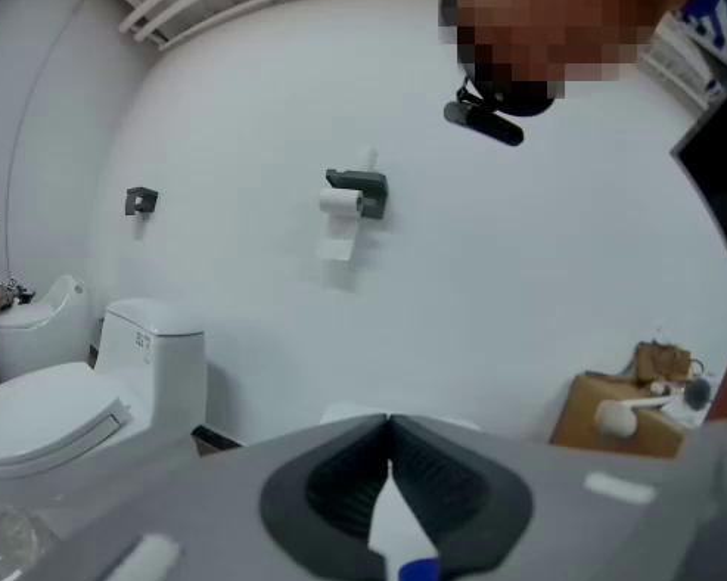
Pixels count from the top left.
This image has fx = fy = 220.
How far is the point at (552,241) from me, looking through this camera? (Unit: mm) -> Approximately 571 millimetres.
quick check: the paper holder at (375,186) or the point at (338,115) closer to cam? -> The paper holder at (375,186) is closer to the camera.
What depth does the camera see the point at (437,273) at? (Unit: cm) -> It's roughly 64.5 centimetres from the lens.
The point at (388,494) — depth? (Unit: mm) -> Its depth is about 281 millimetres.
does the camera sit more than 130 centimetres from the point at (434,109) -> No
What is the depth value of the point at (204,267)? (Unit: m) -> About 0.811 metres.
